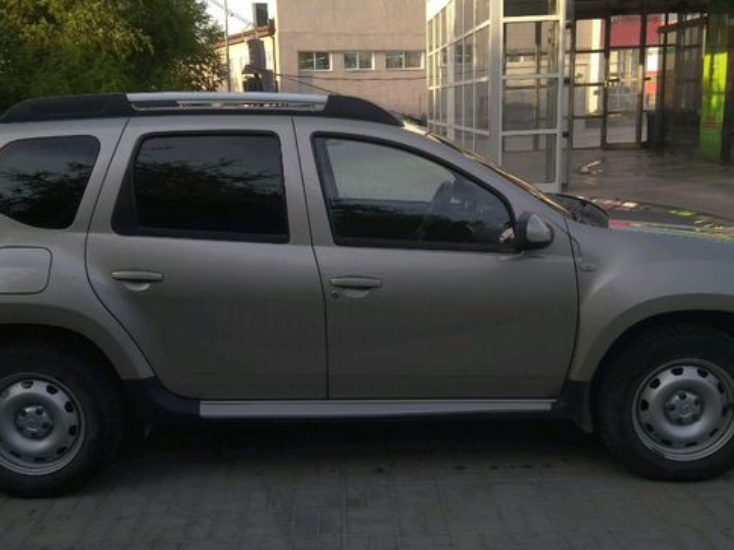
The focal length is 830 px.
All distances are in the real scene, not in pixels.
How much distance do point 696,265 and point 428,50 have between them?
20989 mm

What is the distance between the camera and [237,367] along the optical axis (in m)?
3.81

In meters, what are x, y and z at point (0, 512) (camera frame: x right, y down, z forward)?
(-1.67, 1.09, 3.76)

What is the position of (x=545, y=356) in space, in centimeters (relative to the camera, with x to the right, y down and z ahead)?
(81, 37, 382)

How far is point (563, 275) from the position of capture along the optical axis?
3747 millimetres

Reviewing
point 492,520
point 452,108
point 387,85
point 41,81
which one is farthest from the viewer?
point 387,85

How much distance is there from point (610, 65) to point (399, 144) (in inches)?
909

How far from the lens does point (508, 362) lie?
384 centimetres

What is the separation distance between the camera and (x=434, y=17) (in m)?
22.1

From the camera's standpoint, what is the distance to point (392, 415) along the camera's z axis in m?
3.86

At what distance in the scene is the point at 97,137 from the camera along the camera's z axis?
3.82 meters

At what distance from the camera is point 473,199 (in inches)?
152

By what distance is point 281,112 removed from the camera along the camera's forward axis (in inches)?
154

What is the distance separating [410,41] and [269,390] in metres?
48.9

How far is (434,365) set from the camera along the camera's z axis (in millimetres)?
3828

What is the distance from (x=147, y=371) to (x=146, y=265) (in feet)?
1.61

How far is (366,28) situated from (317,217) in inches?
1878

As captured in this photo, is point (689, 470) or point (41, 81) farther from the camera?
point (41, 81)

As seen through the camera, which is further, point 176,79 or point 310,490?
point 176,79

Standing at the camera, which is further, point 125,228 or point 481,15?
point 481,15

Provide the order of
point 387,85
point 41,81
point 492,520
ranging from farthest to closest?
point 387,85 → point 41,81 → point 492,520

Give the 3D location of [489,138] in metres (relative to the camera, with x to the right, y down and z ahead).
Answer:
(2.14, -2.39, 14.66)

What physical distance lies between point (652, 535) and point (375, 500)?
1.20 m
